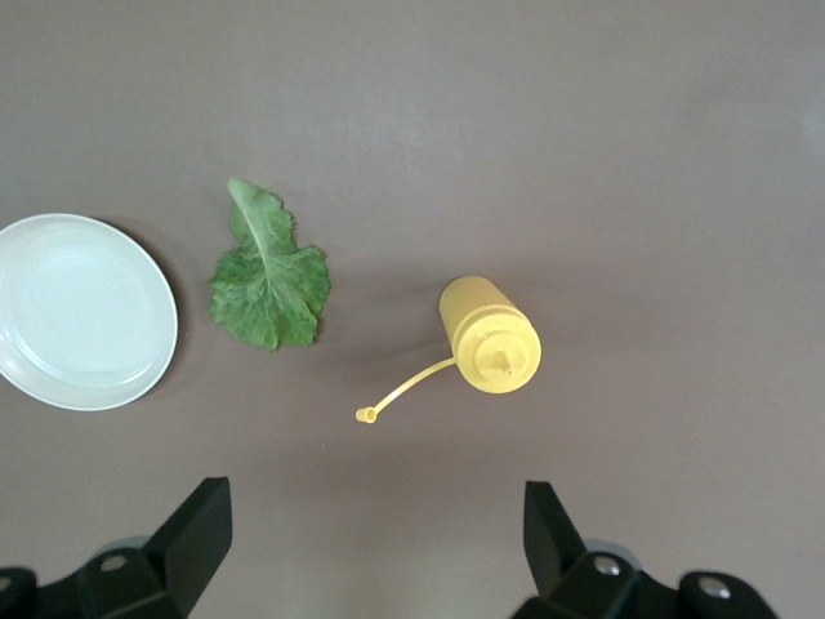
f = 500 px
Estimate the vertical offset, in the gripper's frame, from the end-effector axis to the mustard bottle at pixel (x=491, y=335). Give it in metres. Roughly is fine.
up 0.02
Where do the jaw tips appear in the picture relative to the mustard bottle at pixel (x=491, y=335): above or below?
below
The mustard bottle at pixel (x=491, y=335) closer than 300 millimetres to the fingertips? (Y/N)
Y
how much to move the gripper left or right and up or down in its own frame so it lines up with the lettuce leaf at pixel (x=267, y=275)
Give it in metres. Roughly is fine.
left 0.13, then up 0.06
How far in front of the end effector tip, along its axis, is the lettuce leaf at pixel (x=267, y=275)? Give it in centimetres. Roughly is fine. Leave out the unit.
33
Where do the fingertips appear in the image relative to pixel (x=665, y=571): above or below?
above
